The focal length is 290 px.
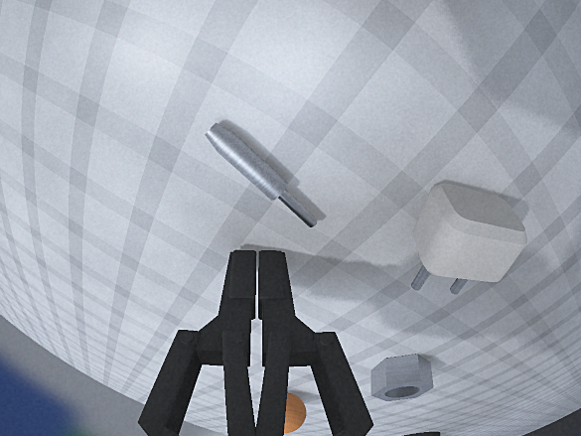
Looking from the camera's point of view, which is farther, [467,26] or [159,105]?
[159,105]

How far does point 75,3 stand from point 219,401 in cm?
38.1

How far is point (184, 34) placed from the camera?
0.069m

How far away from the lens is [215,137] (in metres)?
0.082

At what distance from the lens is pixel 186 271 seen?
0.135 metres

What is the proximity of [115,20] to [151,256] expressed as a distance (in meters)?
0.110

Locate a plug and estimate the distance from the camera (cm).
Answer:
[255, 170], 8.7 cm

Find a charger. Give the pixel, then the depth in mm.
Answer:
(466, 236), 71 mm

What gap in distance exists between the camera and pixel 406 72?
0.232 feet

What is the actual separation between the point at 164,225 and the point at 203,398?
0.291 meters

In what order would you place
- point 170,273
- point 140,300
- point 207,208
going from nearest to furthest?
1. point 207,208
2. point 170,273
3. point 140,300

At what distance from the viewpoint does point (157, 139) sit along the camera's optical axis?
9.2 centimetres

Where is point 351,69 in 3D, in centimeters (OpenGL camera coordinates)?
(1.8, 4.2, -7.2)

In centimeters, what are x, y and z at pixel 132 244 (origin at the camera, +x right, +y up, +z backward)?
(-8.0, -1.4, -12.9)

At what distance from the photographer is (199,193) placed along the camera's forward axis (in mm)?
105

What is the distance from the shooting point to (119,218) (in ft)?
0.388

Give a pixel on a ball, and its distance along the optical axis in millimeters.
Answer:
(294, 413), 203 millimeters

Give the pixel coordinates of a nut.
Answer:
[400, 376]

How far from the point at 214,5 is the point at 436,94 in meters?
0.070

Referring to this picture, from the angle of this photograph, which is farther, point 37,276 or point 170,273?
point 37,276

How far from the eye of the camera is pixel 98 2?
0.060 meters
